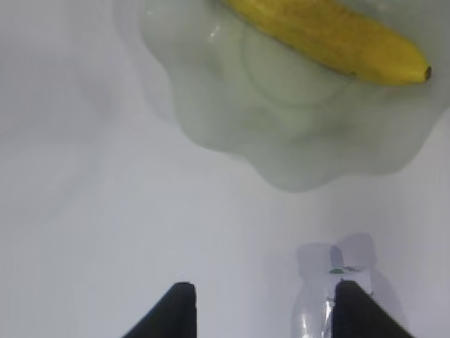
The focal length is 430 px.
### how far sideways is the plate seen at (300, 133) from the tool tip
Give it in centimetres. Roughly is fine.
About 3 centimetres to the right, I think.

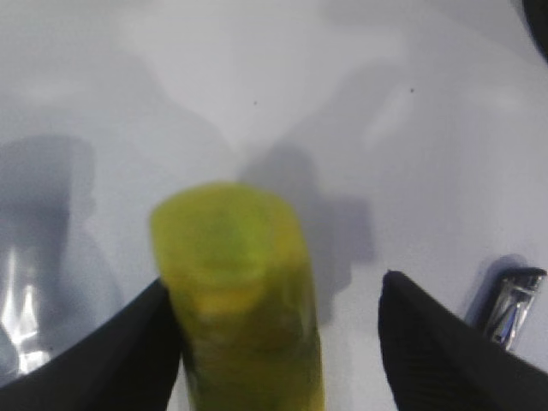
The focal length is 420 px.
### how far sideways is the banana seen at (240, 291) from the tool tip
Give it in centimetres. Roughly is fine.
About 1 centimetre to the left, I think.

